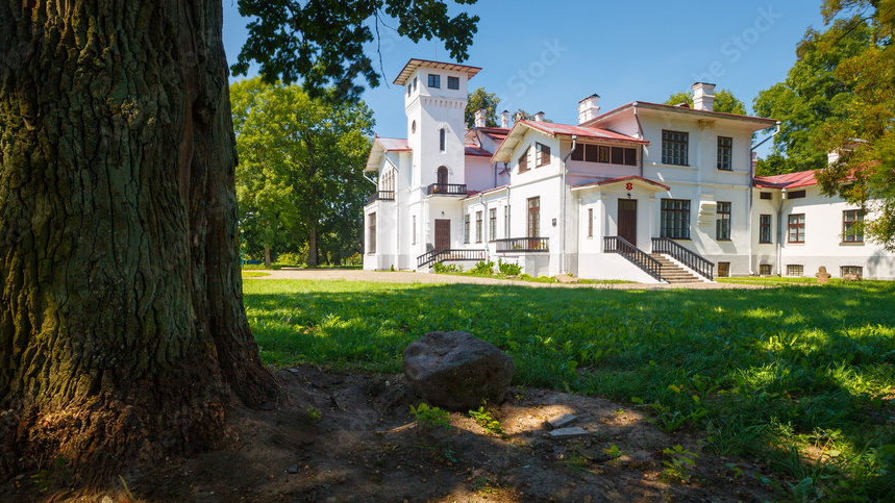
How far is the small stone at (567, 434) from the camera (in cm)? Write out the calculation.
Opposite edges: (549, 434), (590, 433)
True size: about 23.6 cm
Size in pixels = sqrt((590 - 549)^2 + (434 - 433)^2) = 41 px
Focal length: about 500 px
Depth = focal length * true size / size in pixels = 500 * 23.6 / 41 = 287.8 cm
